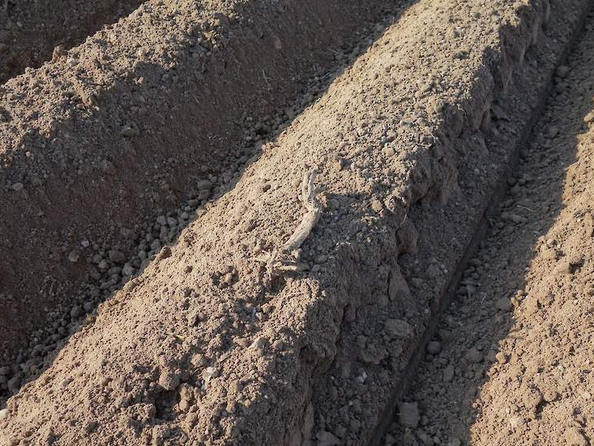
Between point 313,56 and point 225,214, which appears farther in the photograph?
point 313,56

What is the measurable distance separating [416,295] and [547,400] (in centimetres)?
104

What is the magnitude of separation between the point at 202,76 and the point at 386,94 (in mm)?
1603

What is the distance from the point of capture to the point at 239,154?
536 cm

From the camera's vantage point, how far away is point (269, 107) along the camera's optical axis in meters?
5.71

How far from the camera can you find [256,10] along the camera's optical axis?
19.4 ft

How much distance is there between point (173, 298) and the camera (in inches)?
152

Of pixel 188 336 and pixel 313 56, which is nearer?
pixel 188 336

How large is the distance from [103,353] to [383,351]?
5.50 feet

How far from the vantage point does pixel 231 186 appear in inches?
196

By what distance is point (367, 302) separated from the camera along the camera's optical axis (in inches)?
159

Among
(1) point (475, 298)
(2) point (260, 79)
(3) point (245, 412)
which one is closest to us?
(3) point (245, 412)

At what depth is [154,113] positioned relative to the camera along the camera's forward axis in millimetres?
5158

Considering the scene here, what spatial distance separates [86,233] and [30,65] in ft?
7.94

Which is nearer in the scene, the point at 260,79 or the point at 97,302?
the point at 97,302

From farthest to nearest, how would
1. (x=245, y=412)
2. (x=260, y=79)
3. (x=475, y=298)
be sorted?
(x=260, y=79), (x=475, y=298), (x=245, y=412)

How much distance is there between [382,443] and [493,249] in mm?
1703

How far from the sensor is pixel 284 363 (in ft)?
11.5

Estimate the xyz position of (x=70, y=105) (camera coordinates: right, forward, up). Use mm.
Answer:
(-1750, 4949, 907)

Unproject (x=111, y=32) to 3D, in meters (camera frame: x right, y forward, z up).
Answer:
(-1.63, 5.62, 1.68)

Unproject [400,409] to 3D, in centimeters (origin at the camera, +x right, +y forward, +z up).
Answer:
(64, 392, -115)

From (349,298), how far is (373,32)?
356 centimetres

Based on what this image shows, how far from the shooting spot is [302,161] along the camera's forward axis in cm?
452
